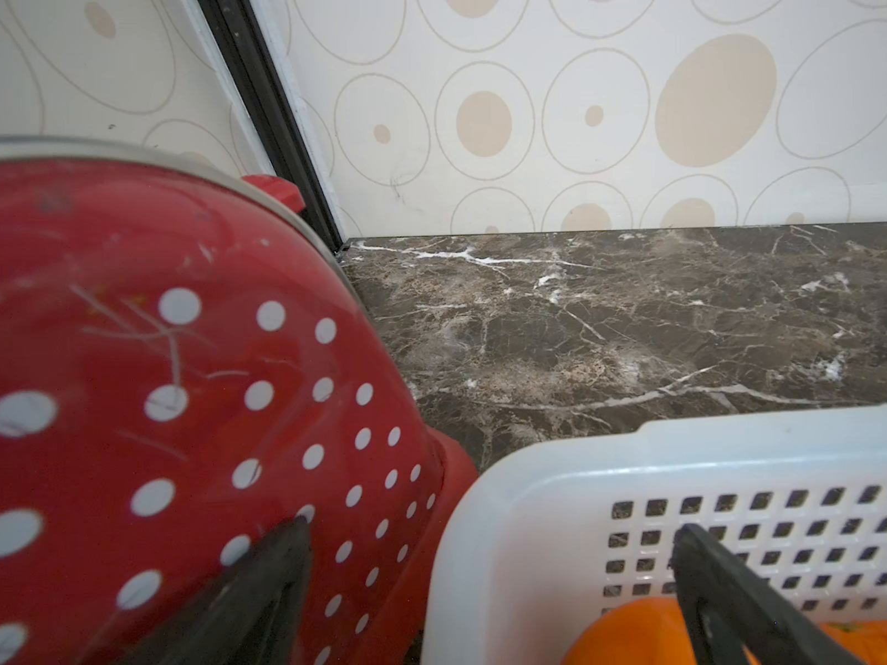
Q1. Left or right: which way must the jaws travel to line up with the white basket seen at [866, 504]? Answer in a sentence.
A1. Aligning the TCP with the white basket requires a shift to the right.

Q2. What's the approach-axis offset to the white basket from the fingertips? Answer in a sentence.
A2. The approach depth from the fingertips to the white basket is about 0.018 m.

